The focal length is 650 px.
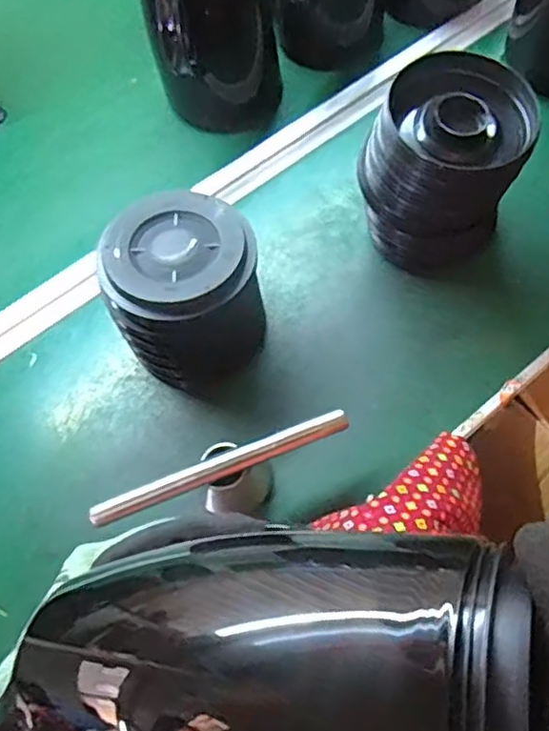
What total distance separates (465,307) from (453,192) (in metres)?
0.129

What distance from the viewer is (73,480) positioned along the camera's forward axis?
0.581 metres

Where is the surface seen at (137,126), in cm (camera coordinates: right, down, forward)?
(-15.2, -27.0, 75.1)

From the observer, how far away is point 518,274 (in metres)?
0.613

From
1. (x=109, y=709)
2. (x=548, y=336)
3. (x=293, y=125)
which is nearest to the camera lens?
(x=109, y=709)

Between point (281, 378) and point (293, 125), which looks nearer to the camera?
point (281, 378)

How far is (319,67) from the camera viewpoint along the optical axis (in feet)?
2.391

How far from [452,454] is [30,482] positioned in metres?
0.359

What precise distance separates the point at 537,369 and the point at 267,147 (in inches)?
14.46

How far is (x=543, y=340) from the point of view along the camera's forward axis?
576mm

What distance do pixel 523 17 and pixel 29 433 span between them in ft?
2.122

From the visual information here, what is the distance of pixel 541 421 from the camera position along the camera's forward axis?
1.892 ft

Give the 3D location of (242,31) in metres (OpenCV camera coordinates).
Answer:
(-0.031, -0.342, 0.669)

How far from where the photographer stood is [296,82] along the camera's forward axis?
737 millimetres

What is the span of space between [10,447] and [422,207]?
0.417 metres

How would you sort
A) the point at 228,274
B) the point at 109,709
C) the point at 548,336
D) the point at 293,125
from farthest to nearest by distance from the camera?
the point at 293,125 → the point at 548,336 → the point at 228,274 → the point at 109,709

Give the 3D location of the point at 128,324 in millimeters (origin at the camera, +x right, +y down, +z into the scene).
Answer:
(-118, -34, 547)

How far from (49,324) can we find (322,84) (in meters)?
0.397

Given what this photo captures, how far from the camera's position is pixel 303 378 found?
59.2 cm

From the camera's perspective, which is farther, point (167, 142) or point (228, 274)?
point (167, 142)

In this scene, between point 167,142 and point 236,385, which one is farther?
point 167,142

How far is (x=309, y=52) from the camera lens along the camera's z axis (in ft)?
2.338

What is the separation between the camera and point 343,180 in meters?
0.681
